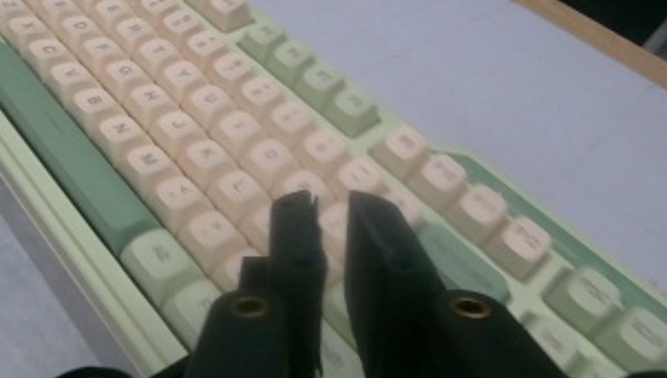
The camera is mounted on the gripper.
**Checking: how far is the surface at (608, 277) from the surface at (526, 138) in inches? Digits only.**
5.1

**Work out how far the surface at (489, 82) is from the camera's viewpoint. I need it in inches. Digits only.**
12.3

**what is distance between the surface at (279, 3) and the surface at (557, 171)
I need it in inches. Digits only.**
7.8

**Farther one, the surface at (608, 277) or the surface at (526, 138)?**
surface at (526, 138)

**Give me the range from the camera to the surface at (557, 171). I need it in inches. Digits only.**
10.6

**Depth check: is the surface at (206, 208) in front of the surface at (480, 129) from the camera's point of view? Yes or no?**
yes

